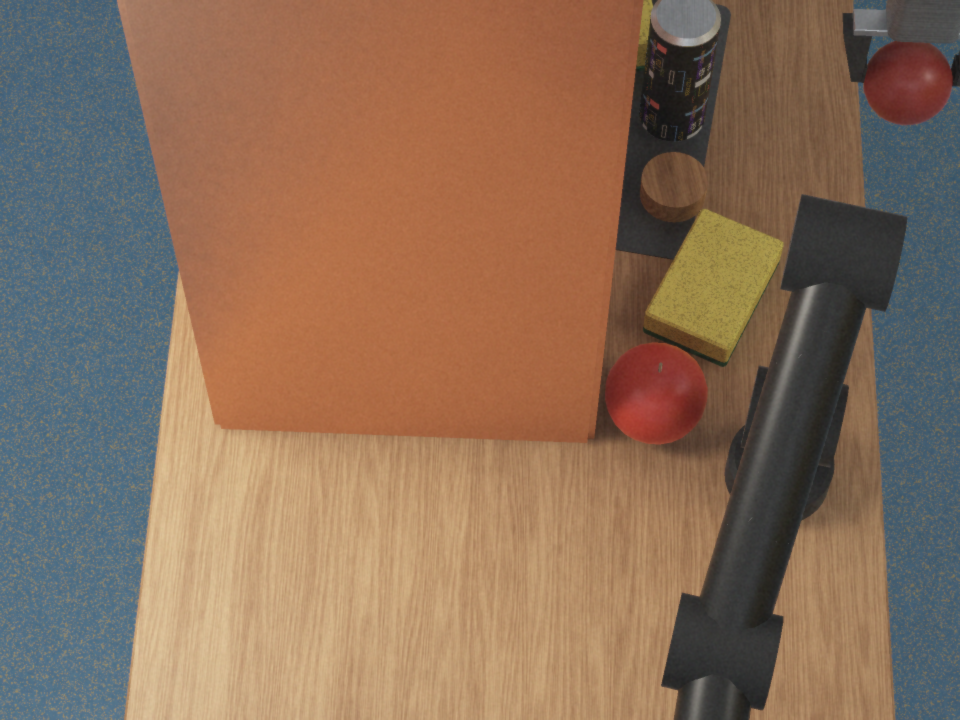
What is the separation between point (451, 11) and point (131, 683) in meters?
0.59

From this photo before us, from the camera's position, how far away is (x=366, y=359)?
1.49 m

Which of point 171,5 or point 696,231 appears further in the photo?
point 696,231

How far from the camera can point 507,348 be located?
4.819 ft

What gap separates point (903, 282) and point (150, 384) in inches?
33.96

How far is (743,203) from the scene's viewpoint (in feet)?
5.56

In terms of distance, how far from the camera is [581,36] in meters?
1.16

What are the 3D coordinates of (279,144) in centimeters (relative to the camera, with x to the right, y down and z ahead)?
(-11.8, -12.7, 126.3)

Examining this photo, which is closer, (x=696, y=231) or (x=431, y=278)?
(x=431, y=278)

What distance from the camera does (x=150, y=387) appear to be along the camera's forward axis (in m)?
2.39

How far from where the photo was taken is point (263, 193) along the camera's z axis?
1311mm

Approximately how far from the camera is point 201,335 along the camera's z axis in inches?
57.90

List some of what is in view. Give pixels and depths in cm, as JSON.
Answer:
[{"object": "cylinder", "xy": [673, 187], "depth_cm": 167.4}]

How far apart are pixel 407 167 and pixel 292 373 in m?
0.28

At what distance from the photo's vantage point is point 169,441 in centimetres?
159.1

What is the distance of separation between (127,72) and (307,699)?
1281 mm

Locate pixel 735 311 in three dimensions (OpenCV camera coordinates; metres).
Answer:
(0.192, -0.036, 1.612)
